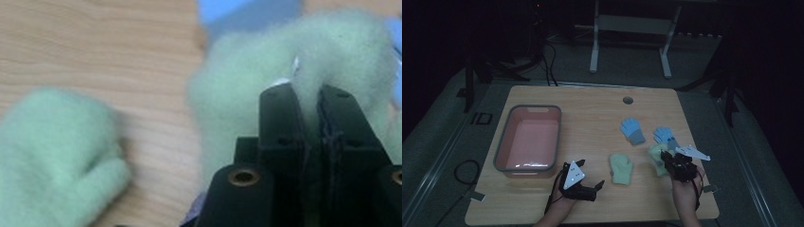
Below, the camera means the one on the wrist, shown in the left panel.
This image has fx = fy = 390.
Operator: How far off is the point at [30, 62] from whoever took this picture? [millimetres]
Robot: The camera is 285 mm from the point at [30, 62].
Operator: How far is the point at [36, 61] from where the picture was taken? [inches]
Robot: It's 11.2 in away.
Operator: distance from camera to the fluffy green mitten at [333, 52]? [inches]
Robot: 3.6 in, roughly.
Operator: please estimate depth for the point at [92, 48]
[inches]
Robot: The point at [92, 48] sits about 11.1 in away.
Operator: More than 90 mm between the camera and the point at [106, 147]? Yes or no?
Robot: yes
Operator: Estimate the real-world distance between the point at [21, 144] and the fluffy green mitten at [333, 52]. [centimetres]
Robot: Just about 17.2 cm.
